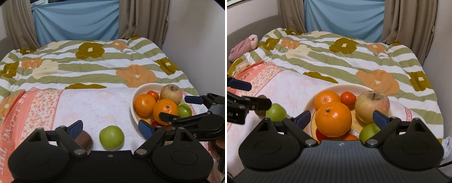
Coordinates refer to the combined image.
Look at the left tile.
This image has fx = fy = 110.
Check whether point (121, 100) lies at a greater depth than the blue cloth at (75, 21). No
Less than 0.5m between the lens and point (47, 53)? No
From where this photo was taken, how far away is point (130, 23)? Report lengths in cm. 90
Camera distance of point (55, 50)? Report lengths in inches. 35
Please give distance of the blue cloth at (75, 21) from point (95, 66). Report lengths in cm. 89
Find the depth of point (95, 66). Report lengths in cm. 72
